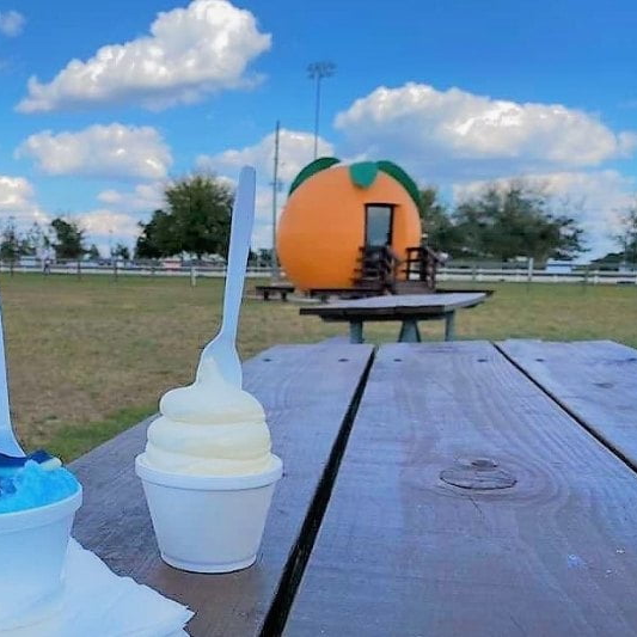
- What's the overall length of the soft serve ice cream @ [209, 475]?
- 0.123 m
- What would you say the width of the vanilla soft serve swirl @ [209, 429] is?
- 0.071 m
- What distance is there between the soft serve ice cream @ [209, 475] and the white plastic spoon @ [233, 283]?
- 0.112 m
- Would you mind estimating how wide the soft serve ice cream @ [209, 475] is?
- 0.084 m
